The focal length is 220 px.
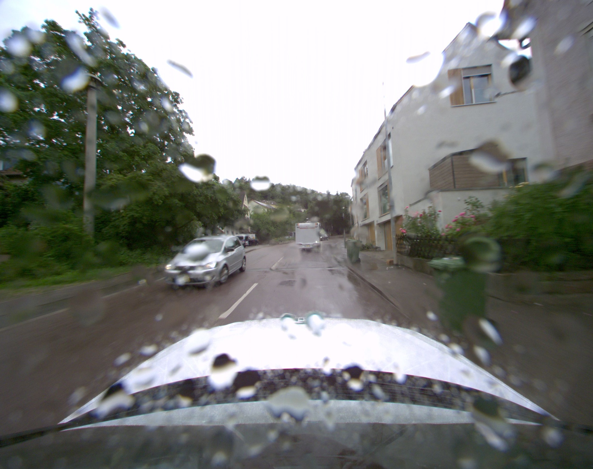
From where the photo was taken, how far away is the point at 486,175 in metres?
10.4

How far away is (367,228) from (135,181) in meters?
19.0

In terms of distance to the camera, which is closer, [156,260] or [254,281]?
[254,281]

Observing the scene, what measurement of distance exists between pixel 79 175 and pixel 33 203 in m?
7.54

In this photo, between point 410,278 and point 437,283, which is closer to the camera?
point 437,283

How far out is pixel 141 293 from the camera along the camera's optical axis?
20.0ft

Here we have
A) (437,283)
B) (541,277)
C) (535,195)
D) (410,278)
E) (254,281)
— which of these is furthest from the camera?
(254,281)

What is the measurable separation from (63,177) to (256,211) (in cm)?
5647

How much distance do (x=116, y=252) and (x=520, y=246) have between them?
16023 millimetres

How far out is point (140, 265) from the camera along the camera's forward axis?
11.0 meters

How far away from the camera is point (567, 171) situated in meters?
4.69

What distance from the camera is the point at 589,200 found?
13.7 ft

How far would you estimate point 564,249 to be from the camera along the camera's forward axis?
14.0ft

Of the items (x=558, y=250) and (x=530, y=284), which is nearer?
(x=558, y=250)

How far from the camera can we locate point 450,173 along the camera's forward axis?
10771 mm

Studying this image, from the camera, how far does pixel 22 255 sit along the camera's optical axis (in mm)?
8957

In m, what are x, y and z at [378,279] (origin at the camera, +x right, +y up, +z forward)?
(2.33, -1.37, 6.65)

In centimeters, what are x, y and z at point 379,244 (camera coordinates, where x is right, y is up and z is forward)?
(651, -87, 1832)

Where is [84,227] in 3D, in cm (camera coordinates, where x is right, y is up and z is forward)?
(-999, 25, 1023)

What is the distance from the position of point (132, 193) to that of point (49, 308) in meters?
8.92

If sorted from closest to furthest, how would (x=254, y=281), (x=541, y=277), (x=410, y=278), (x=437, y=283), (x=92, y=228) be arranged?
(x=437, y=283) < (x=541, y=277) < (x=410, y=278) < (x=254, y=281) < (x=92, y=228)

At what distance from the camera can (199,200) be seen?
12.3 metres

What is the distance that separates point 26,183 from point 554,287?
34.2m
